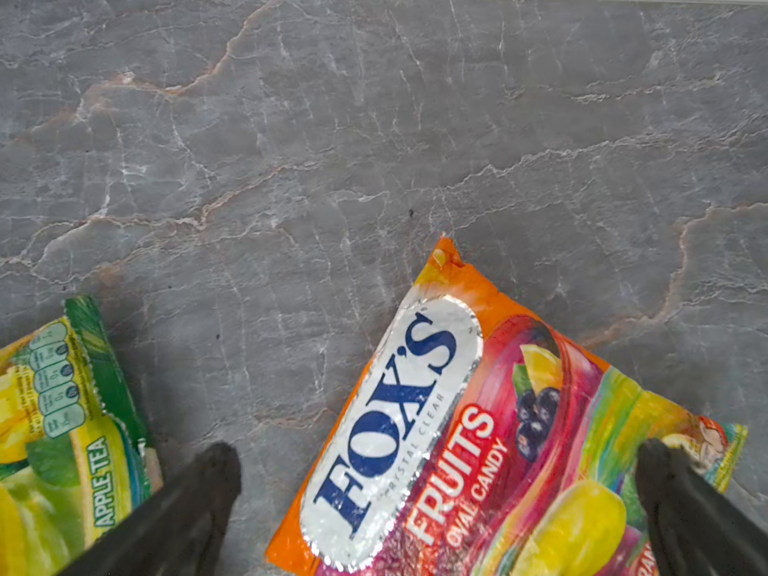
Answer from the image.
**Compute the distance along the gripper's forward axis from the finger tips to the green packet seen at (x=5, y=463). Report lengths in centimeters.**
Around 3.6 cm forward.

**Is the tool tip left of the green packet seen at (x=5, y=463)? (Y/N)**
N

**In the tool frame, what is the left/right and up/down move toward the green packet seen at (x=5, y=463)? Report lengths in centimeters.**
The gripper should go 15.5 cm left and 4.7 cm down.

